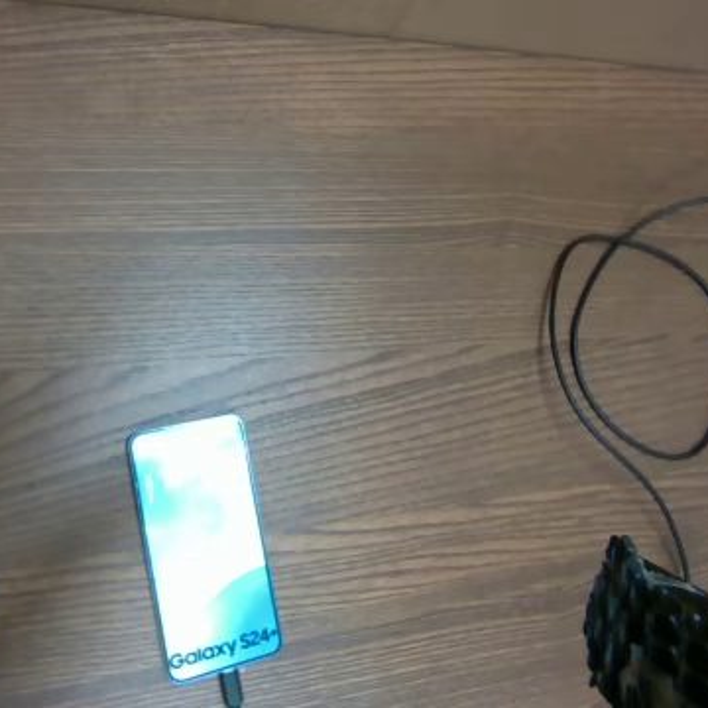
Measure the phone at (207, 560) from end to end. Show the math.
Actual span ~ 15.8 cm
Opposite edges: (183, 423), (226, 669)
Span in the image = sqrt((226 - 183)**2 + (669 - 423)**2) = 250 px
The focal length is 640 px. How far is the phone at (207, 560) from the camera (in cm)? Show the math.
Distance from the camera = focal length * actual span / span in the image = 640 * 15.8 / 250 = 40.4 cm
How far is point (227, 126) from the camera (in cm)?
46.7
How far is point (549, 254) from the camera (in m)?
0.537
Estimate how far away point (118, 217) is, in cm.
43.4
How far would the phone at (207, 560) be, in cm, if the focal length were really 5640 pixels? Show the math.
Distance from the camera = focal length * actual span / span in the image = 5640 * 15.8 / 250 = 356.4 cm
